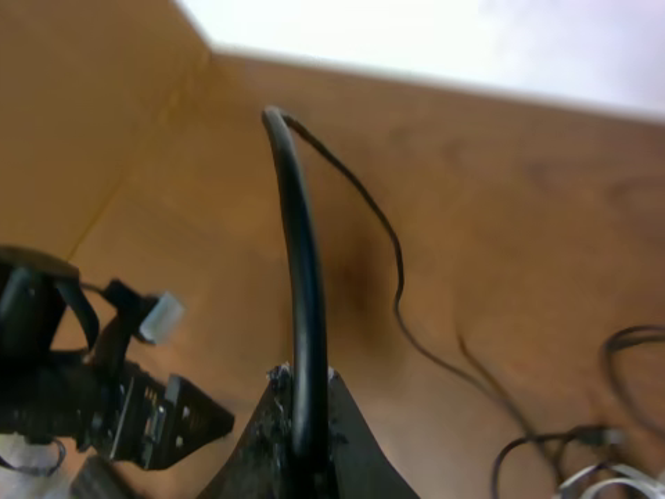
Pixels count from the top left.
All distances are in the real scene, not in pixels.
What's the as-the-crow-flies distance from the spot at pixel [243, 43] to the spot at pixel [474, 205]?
~22.9 in
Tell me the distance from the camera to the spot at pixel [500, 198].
~23.1 in
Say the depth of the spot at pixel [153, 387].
~13.1 in
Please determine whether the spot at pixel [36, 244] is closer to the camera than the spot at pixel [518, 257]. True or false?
false
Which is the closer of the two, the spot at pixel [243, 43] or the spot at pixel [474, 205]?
the spot at pixel [474, 205]
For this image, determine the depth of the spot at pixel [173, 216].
~31.8 in
